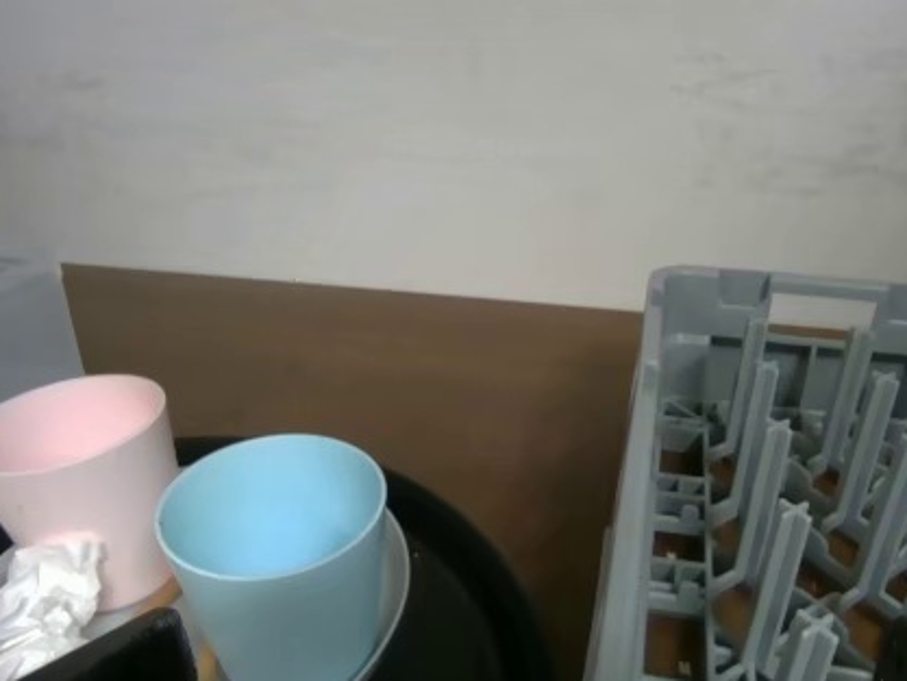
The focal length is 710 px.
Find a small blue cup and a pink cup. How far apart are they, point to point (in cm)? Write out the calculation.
Small blue cup: pixel (272, 512), depth ≈ 27.8 cm
Pink cup: pixel (75, 497), depth ≈ 26.7 cm
Offset across the image ≈ 7.3 cm
Depth offset = 27.8 - 26.7 = 1.1 cm
Straight-line distance = √(offset across the image² + depth offset²) = √(7.3² + 1.1²) = 7.4 cm
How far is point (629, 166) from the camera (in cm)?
56.8
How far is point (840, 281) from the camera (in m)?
0.410
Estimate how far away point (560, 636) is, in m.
0.310
